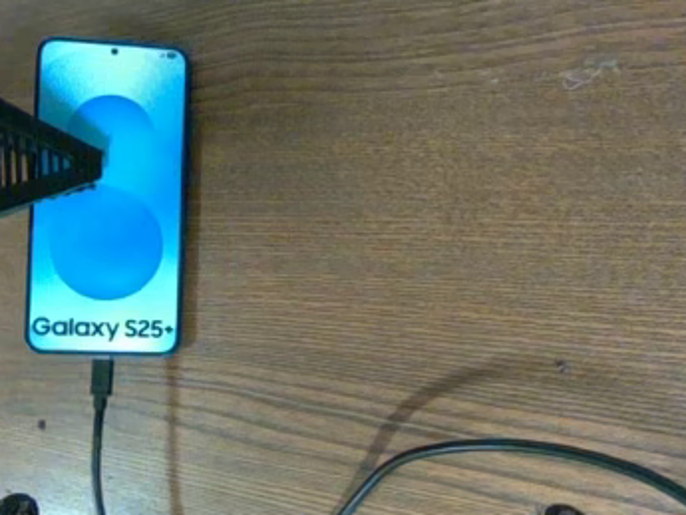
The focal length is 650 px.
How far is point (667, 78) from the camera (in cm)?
24.1
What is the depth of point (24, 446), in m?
0.38
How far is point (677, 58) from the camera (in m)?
0.24
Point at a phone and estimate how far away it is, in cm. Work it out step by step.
Pixel: (112, 86)
Edges: (102, 353), (114, 43)
Span in the image = √((114 − 102)² + (353 − 43)²) = 310 px
Physical span ≈ 15.6 cm
Depth = focal length × physical span ÷ span in the image = 650 × 15.6 ÷ 310 = 32.7 cm
